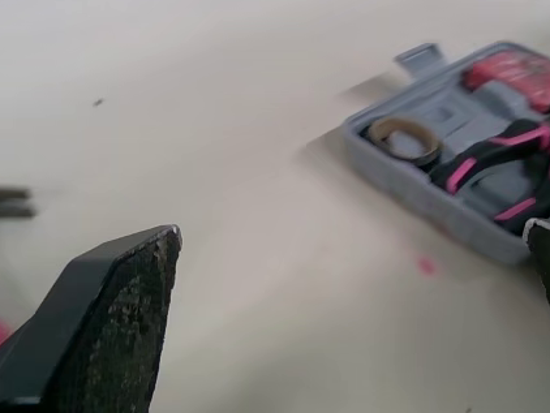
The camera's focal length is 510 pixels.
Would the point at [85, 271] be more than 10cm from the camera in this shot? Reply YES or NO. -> NO.
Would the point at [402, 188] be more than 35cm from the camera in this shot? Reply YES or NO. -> NO.
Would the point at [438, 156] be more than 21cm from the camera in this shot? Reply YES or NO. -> YES.
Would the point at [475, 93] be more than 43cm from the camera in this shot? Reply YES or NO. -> NO.
